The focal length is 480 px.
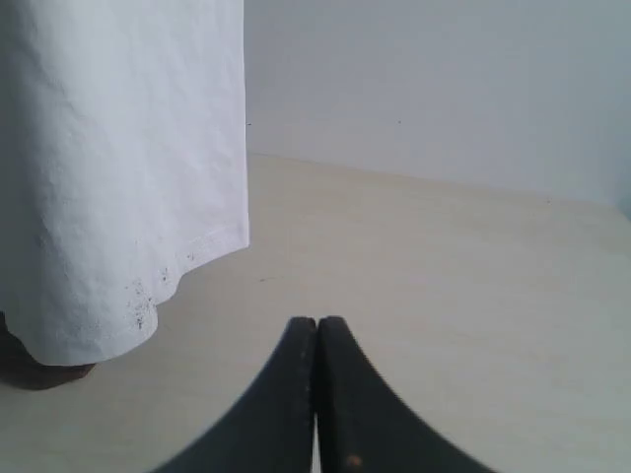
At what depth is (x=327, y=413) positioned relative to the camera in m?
0.086

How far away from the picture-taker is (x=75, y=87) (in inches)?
8.48

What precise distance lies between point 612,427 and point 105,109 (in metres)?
0.406

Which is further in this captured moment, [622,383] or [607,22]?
[607,22]

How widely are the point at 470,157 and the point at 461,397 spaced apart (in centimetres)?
41.6

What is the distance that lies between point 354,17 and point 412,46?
0.276 feet

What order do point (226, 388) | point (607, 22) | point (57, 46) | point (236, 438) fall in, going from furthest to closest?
point (607, 22)
point (226, 388)
point (57, 46)
point (236, 438)

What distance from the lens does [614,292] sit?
1.741ft

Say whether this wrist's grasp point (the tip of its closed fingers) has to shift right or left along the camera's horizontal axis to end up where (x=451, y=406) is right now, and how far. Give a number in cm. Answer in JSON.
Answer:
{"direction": "right", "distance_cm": 10.2}

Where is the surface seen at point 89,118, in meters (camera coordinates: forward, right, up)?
(0.223, -0.103, 0.045)

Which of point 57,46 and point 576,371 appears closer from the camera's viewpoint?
point 57,46

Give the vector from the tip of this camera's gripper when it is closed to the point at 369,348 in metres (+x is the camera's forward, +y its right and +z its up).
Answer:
(0.279, 0.046, -0.075)

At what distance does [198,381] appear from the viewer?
0.347 m

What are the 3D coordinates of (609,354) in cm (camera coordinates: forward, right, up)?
(44.0, 26.5, -12.2)

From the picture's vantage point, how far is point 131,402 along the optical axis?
0.324 meters

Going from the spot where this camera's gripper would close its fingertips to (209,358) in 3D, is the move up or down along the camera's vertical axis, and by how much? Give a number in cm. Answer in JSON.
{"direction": "down", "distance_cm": 7.3}

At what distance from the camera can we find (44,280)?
235 mm

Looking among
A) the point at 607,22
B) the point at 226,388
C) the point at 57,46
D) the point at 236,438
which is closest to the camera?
the point at 236,438

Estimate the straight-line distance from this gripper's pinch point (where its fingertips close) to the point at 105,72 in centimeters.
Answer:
17.7

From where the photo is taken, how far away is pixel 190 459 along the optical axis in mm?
62

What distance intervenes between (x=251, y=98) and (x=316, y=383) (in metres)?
0.627

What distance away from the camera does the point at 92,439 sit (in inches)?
11.71

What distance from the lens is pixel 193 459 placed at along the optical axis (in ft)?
0.205

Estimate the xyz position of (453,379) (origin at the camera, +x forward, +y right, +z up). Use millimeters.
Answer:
(383, 109, -127)

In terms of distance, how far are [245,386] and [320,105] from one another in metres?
0.437

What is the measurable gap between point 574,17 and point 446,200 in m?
0.270

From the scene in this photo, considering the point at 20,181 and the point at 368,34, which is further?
the point at 368,34
